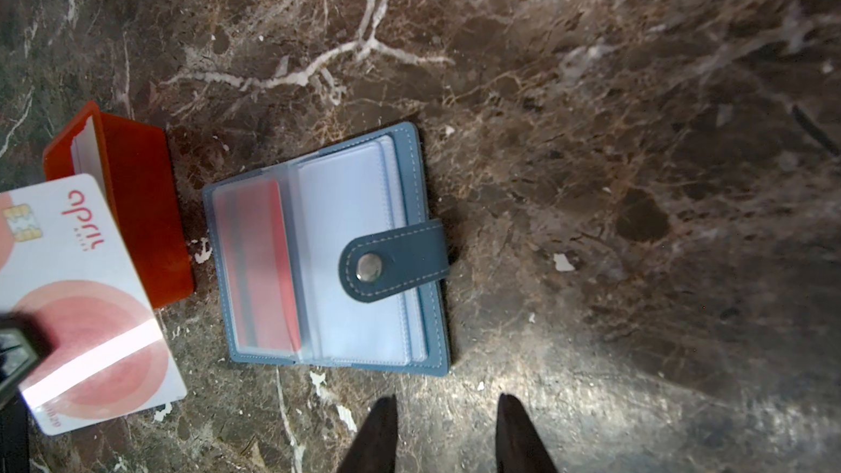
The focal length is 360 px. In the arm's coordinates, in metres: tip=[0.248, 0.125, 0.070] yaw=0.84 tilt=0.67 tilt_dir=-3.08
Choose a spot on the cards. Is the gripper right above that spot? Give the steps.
Cards: at (80, 147)
Going straight down, the gripper lands at: (512, 339)
Offset right in the image ≈ -0.269 m
Offset up in the image ≈ 0.086 m
Image right, in the arm's axes = (cos(yaw), sin(yaw)) = (cos(0.84), sin(0.84)) = (0.667, 0.745)
Image up, in the arm's axes = (-sin(yaw), cos(yaw)) = (-0.745, 0.667)
Move = offset right · image right + offset up · image up = -0.269 · (0.667, 0.745) + 0.086 · (-0.745, 0.667) = (-0.243, -0.143) m
New position = tip + move = (0.248, 0.125) + (-0.243, -0.143) = (0.005, -0.018) m
Length of the move = √((-0.243)² + (-0.143)²) = 0.282 m
Lined up (within 0.02 m)? 0.282 ≥ 0.02, so no
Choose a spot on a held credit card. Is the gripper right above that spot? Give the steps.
Held credit card: at (69, 287)
Going straight down, the gripper lands at: (512, 339)
Offset right in the image ≈ -0.133 m
Offset up in the image ≈ 0.024 m
Image right, in the arm's axes = (cos(yaw), sin(yaw)) = (cos(0.84), sin(0.84)) = (0.667, 0.745)
Image up, in the arm's axes = (-sin(yaw), cos(yaw)) = (-0.745, 0.667)
Move = offset right · image right + offset up · image up = -0.133 · (0.667, 0.745) + 0.024 · (-0.745, 0.667) = (-0.107, -0.083) m
New position = tip + move = (0.248, 0.125) + (-0.107, -0.083) = (0.141, 0.042) m
Length of the move = √((-0.107)² + (-0.083)²) = 0.135 m
Lined up (within 0.02 m)? 0.135 ≥ 0.02, so no
